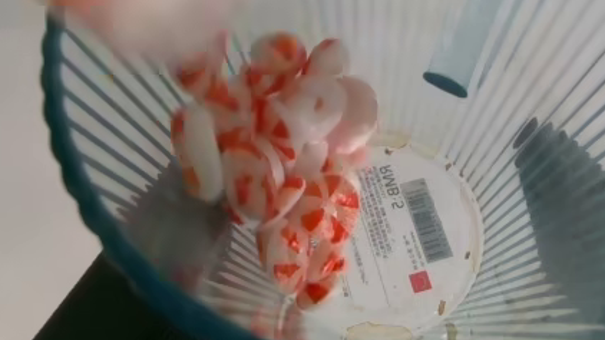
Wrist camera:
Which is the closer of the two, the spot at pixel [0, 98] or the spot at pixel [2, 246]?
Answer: The spot at pixel [0, 98].
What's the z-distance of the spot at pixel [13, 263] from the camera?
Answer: Approx. 13.3 inches.
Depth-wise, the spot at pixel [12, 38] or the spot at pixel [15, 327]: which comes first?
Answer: The spot at pixel [12, 38].
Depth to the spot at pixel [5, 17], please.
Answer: Approx. 9.8 inches.
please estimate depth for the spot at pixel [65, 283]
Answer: Approx. 13.6 inches.
